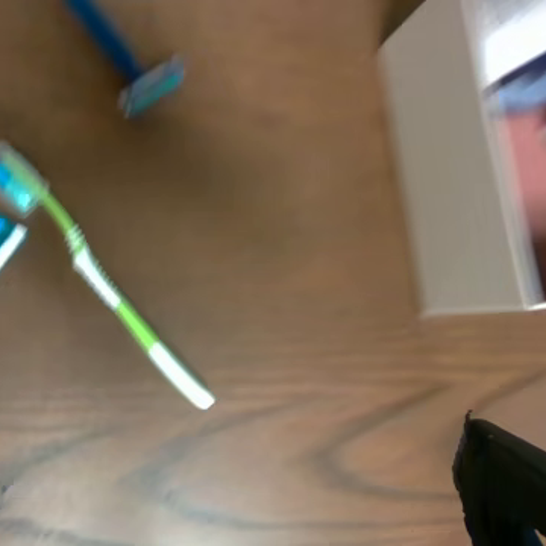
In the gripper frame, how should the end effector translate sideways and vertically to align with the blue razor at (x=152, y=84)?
left 3.6 centimeters, up 4.4 centimeters

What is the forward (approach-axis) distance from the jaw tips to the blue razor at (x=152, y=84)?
25.1 centimeters

